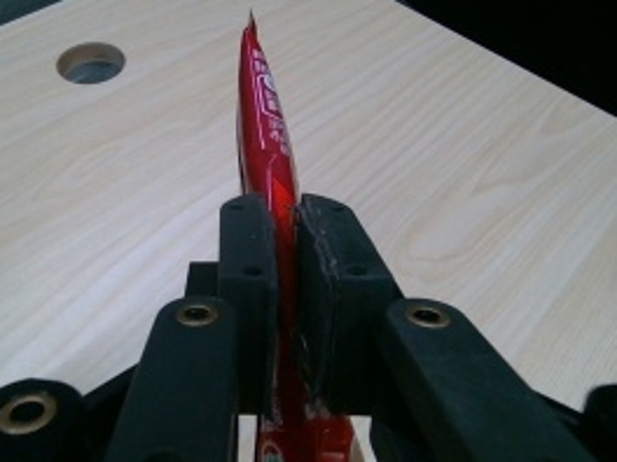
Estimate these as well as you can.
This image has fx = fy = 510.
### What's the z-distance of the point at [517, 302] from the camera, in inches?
12

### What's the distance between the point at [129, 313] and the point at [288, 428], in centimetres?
18

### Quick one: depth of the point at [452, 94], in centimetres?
39

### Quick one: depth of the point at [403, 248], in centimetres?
30

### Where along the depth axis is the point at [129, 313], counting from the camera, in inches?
10

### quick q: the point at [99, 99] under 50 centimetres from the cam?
Yep.

